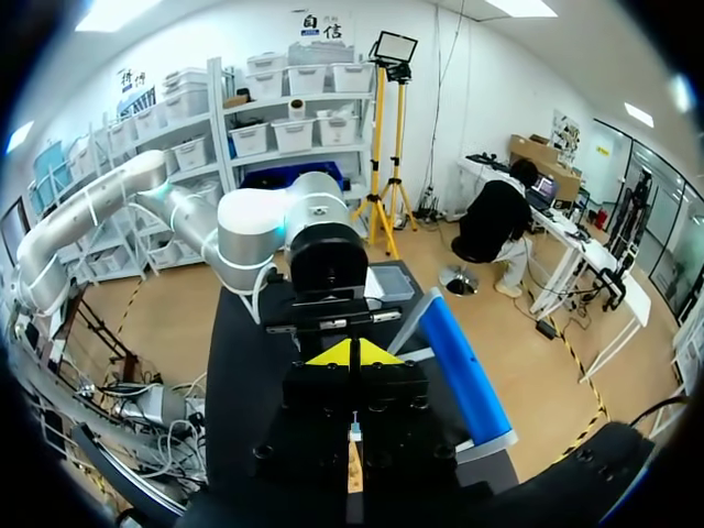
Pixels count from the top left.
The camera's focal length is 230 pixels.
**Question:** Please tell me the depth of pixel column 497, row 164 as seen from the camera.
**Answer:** 183.2 centimeters.

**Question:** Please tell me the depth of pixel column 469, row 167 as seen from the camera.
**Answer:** 198.6 centimeters.

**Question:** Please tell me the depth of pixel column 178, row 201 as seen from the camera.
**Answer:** 36.6 centimeters.

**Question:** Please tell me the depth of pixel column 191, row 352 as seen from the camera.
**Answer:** 125.8 centimeters.

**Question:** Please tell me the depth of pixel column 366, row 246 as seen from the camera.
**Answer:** 226.0 centimeters.

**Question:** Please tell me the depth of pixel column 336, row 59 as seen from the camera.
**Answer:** 151.4 centimeters.

